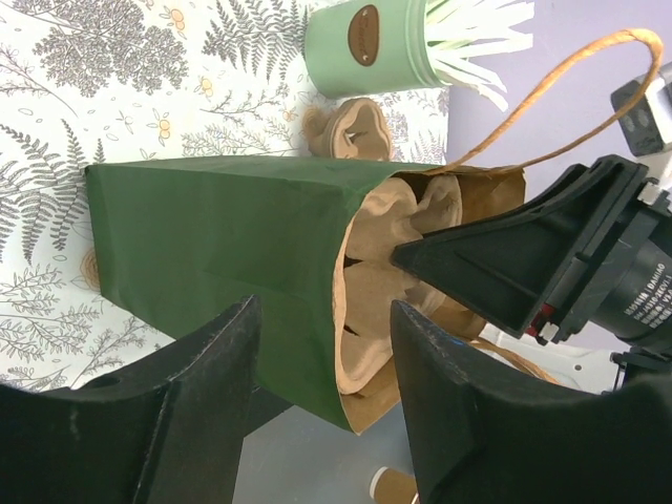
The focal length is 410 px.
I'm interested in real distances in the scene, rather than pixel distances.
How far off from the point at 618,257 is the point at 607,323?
42mm

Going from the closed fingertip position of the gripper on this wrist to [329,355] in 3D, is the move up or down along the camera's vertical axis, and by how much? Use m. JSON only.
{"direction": "down", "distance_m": 0.023}

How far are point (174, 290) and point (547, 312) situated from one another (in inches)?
8.29

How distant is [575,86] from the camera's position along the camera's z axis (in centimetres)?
67.2

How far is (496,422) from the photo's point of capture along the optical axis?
5.6cm

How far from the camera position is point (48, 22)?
0.958ft

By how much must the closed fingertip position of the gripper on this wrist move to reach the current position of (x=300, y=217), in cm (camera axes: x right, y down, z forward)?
(-1.0, -3.3, 1.9)

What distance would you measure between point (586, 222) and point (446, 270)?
0.07 metres

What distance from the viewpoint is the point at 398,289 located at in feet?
0.83

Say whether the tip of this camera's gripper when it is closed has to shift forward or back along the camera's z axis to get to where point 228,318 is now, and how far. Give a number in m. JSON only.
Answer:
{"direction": "back", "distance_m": 0.032}

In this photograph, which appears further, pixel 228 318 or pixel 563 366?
pixel 563 366

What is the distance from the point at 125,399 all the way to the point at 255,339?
88mm

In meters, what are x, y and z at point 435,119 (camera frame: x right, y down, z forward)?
(0.193, -0.245, 0.737)

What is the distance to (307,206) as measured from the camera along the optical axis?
166mm

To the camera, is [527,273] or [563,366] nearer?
[527,273]

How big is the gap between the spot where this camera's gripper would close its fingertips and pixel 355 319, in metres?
0.10

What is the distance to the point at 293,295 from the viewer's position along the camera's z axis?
7.01 inches

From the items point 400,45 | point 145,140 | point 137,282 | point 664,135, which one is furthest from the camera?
point 400,45

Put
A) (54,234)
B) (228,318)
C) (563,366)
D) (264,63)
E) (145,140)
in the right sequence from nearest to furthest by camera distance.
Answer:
(228,318) < (54,234) < (145,140) < (264,63) < (563,366)

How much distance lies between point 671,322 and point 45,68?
1.382 feet

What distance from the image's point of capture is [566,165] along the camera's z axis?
0.70m

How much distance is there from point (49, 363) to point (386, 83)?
0.42 meters

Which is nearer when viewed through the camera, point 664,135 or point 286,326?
point 286,326

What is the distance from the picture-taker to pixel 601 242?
0.20 m

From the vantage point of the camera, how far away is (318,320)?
17.1cm

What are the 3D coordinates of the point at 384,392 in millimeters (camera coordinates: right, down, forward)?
(29, 70, 210)

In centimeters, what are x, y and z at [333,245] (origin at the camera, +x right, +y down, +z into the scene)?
(0.2, -0.4, 15.9)
